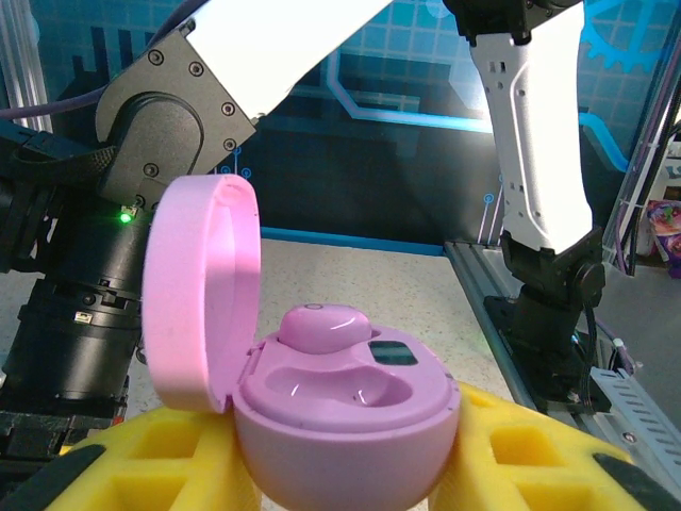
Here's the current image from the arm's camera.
is the lid @ (x=197, y=287) behind the point at (x=403, y=163) depth-wise
Answer:
no
distance from camera to the open pink charging case @ (x=351, y=415)?
Answer:
5.7 centimeters
Distance between the lid @ (x=197, y=287) and the open pink charging case @ (x=351, y=415) please
Answer:
2.7 centimeters
Between the point at (x=183, y=45) and the point at (x=650, y=231), how far is it?
Answer:
80.2 centimeters
Give me the depth of the point at (x=297, y=150).
Answer:
71.0 centimeters
Give me the range from the camera to the point at (x=339, y=91).
Answer:
66.9 centimeters
Does the point at (x=650, y=231) appear deeper in the image than the point at (x=32, y=439)?
Answer:
yes
How far from the camera would you say the point at (x=25, y=166) is?
Answer:
18.3 centimeters
